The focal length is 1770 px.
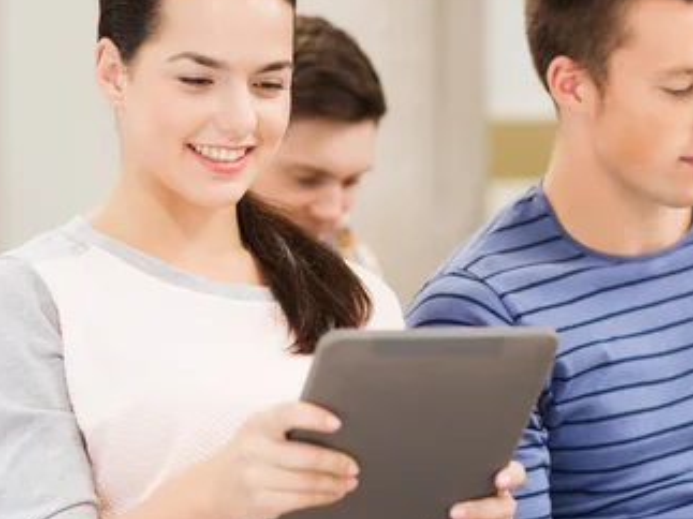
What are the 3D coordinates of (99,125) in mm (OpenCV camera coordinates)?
(-739, -402, 5277)

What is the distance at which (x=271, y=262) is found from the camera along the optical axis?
1.89 metres

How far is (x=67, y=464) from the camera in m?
1.69

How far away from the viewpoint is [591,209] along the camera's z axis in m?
2.26

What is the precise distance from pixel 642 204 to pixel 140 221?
2.39 feet

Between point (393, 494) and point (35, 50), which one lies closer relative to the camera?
point (393, 494)

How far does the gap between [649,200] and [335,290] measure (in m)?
0.55

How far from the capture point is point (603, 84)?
7.28 ft

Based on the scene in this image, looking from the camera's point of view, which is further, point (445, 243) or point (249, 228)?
point (445, 243)

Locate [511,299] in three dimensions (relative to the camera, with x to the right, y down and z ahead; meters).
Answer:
(0.20, 0.05, 2.15)

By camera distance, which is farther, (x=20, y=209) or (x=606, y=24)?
(x=20, y=209)

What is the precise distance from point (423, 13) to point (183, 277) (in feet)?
9.50

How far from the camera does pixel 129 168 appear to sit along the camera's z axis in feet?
5.99

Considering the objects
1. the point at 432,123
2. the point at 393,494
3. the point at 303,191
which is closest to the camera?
the point at 393,494

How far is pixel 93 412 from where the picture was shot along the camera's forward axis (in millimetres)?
1709

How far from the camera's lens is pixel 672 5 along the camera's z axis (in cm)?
218

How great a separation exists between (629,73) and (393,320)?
1.58 feet

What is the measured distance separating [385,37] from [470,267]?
2420mm

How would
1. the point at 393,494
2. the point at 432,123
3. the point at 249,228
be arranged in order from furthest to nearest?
the point at 432,123
the point at 249,228
the point at 393,494

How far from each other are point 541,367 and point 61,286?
0.51 metres

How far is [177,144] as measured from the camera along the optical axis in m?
1.76

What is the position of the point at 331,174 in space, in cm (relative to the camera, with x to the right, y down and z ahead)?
(-2, -13, 272)

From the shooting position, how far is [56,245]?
1798 millimetres
